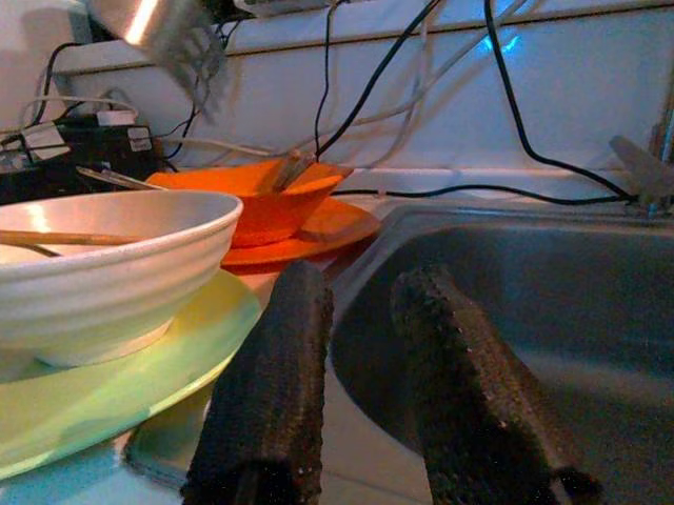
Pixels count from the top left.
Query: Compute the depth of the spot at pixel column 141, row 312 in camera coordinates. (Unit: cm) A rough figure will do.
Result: 17 centimetres.
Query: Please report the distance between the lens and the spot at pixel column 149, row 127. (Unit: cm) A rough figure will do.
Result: 64 centimetres.
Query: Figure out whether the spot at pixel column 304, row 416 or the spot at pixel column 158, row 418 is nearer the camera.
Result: The spot at pixel column 304, row 416.
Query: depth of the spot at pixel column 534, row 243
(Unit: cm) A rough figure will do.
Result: 41 centimetres.
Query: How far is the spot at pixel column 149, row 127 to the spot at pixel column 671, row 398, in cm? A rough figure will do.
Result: 73 centimetres.
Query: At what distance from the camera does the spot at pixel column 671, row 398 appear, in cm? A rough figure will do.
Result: 39 centimetres.
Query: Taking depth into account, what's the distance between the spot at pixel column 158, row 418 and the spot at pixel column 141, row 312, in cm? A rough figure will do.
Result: 4 centimetres.
